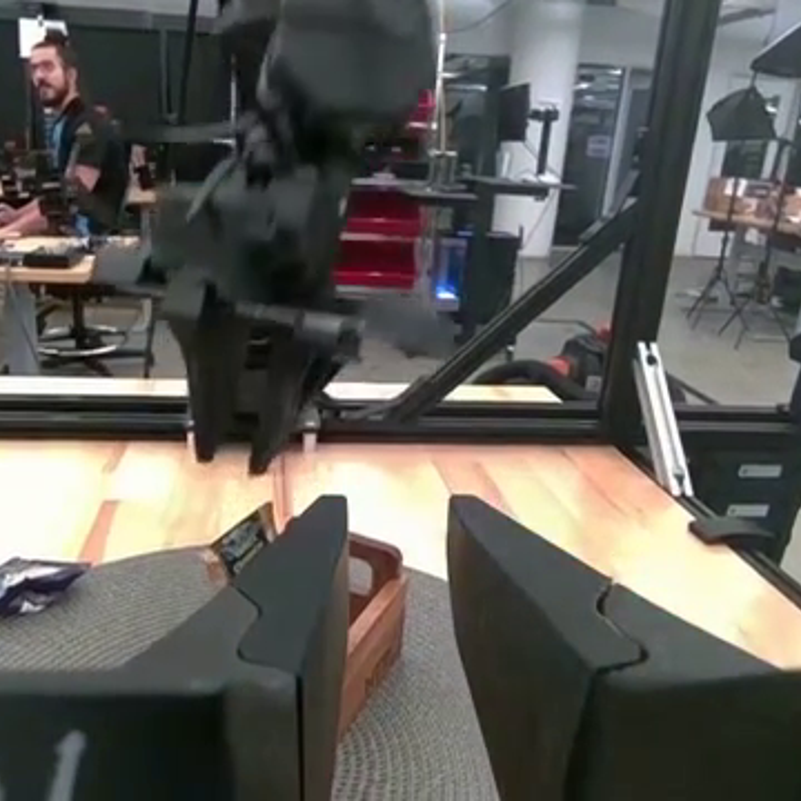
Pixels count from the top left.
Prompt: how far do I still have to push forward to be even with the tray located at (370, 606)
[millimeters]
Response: around 211 mm

